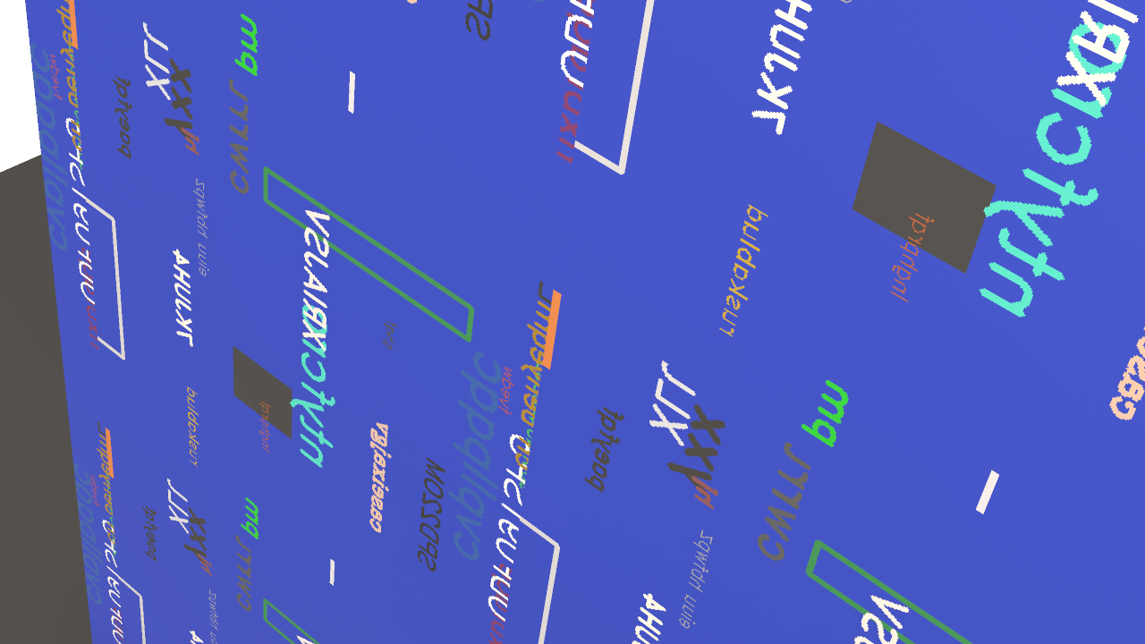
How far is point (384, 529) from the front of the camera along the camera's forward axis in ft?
0.848

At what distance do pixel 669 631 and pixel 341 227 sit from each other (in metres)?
0.068

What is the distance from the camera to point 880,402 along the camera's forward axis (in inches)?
7.08

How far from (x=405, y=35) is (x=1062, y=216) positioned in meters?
0.083

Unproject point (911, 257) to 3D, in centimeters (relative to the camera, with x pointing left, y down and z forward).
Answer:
(-3.3, -0.6, 16.8)

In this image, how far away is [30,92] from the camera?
1.567m

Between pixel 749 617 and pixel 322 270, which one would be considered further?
pixel 322 270

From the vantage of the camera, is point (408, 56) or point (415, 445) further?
point (415, 445)

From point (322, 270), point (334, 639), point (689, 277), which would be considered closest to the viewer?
point (689, 277)

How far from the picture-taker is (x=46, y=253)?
1.544ft

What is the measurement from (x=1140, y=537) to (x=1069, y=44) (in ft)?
0.162

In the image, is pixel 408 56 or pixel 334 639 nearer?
pixel 408 56

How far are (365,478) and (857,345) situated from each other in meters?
0.100

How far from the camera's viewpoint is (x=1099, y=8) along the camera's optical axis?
143 millimetres

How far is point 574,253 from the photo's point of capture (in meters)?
0.201

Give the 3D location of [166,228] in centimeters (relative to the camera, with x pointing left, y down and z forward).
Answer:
(6.1, -1.4, 26.0)

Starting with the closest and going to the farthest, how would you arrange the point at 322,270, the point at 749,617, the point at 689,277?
1. the point at 689,277
2. the point at 749,617
3. the point at 322,270

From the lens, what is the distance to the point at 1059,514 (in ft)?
0.560

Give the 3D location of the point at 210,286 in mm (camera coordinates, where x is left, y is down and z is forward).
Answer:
(54, -5, 259)

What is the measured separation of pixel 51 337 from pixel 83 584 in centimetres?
8.3

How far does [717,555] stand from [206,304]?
0.314 ft

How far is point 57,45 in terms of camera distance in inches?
10.09

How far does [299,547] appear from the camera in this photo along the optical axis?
0.279 m
